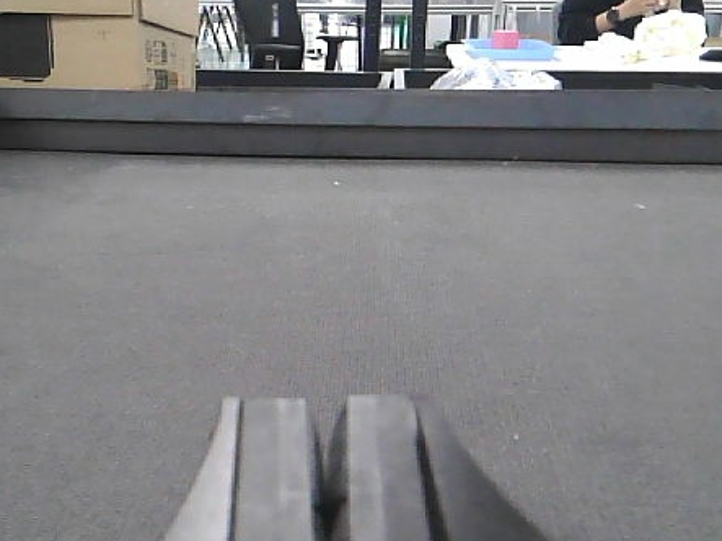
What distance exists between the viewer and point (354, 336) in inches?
20.10

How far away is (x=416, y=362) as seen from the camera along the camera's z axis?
1.571 feet

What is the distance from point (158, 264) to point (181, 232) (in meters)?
0.077

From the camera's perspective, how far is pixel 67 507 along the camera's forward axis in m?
0.348

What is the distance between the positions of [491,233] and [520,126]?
10.51 inches

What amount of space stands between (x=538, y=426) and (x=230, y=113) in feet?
2.036

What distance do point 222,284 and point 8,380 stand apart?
6.86 inches

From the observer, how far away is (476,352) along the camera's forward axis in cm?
49.1

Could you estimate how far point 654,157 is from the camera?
0.926m

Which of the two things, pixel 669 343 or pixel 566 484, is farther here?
pixel 669 343

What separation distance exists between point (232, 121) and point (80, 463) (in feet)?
2.012

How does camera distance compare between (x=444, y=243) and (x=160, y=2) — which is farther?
(x=160, y=2)

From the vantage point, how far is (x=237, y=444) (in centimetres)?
10.0

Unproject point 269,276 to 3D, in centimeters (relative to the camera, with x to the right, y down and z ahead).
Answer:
(-6.8, 0.4, 60.3)

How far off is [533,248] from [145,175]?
1.435 feet

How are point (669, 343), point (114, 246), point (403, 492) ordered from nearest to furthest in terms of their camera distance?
point (403, 492) → point (669, 343) → point (114, 246)

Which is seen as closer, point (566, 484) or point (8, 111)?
point (566, 484)

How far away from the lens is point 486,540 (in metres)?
0.084

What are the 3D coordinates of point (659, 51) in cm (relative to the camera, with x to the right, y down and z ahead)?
(74.9, -55.4, 207.8)

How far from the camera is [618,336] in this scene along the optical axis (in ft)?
1.695

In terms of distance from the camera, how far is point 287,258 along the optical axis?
64.0 centimetres

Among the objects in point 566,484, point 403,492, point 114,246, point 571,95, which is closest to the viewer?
point 403,492

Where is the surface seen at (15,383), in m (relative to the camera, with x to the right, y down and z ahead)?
(-0.192, 0.063, 0.448)
